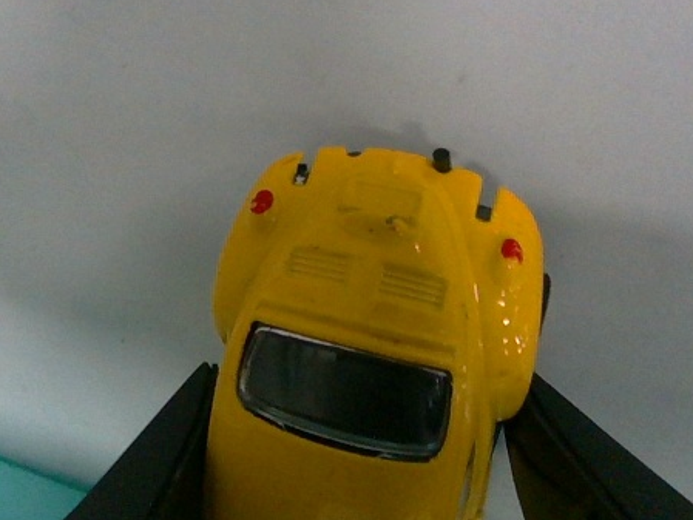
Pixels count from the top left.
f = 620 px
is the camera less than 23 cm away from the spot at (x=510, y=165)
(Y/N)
Y.
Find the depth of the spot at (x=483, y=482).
8.4 cm.
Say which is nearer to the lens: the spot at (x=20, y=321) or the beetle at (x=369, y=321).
The beetle at (x=369, y=321).
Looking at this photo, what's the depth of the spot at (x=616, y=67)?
8.3 cm.
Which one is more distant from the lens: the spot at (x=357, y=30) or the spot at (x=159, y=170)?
The spot at (x=159, y=170).
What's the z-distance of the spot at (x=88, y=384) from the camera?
15.9 cm.
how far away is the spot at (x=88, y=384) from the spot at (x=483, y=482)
11.4 cm.
